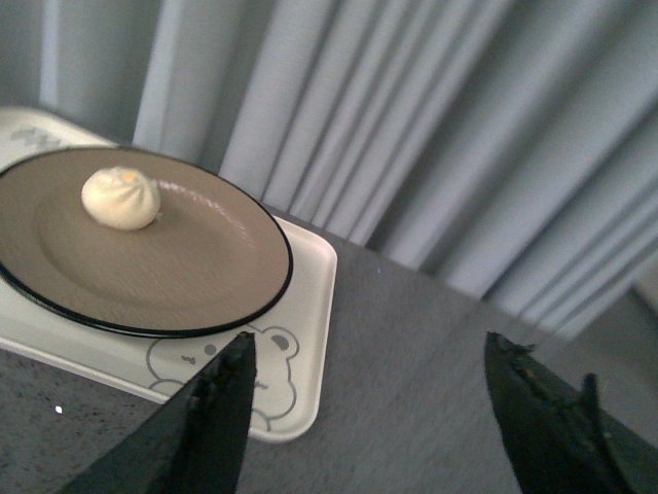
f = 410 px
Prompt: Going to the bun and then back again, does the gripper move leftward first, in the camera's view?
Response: yes

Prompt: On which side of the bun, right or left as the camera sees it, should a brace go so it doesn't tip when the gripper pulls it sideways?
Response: right

